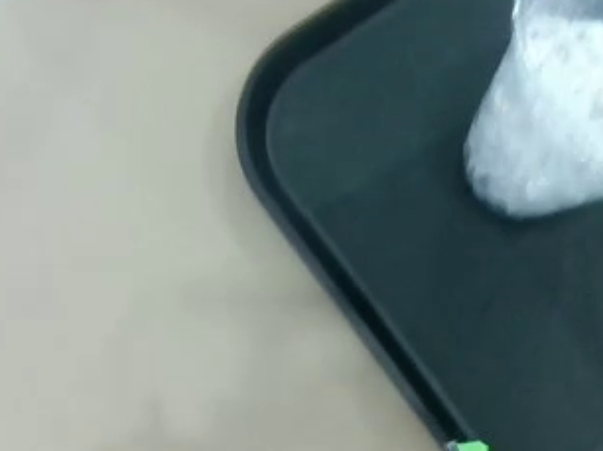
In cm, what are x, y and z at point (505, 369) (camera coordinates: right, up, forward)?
(9.9, -6.7, 32.8)

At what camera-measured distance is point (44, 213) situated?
343 mm

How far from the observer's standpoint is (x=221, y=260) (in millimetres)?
338

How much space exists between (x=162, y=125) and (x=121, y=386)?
0.13 metres

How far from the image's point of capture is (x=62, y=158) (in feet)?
1.14

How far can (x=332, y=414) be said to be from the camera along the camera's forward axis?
0.32 metres

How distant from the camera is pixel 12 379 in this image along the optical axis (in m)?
0.33

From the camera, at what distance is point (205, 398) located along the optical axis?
12.82 inches

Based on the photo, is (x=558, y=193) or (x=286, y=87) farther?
(x=286, y=87)

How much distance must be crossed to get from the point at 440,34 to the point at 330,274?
0.14 metres

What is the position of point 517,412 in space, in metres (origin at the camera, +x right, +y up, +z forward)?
(0.105, -0.088, 0.324)

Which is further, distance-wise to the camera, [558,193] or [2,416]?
[2,416]

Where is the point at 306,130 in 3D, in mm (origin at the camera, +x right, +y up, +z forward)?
(3, 46, 349)

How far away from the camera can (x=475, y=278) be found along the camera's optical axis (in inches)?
13.24

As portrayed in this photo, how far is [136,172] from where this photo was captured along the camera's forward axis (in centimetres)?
34.7

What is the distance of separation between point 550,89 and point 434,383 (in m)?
0.17

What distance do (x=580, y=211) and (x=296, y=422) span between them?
0.572ft

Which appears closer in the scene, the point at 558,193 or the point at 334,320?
the point at 558,193

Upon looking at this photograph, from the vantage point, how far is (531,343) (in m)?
0.33

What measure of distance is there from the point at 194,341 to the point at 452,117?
0.550 ft

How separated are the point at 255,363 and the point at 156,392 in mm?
49
